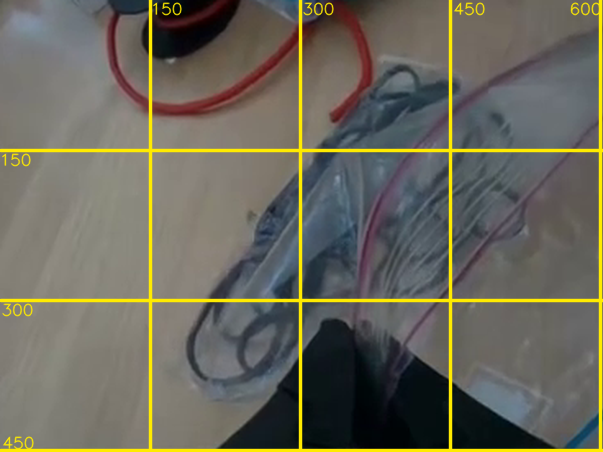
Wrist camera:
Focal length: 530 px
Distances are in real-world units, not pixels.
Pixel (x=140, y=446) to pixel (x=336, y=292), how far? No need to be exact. 10 cm
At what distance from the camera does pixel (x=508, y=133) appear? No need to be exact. 20 cm
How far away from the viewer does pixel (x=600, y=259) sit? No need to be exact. 17 cm
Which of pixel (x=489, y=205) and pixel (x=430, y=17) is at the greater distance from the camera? pixel (x=430, y=17)
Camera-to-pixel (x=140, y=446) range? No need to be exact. 20 cm
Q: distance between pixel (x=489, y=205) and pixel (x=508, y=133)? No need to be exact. 3 cm
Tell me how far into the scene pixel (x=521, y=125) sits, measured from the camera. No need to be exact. 20 cm
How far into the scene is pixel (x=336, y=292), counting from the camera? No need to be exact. 20 cm
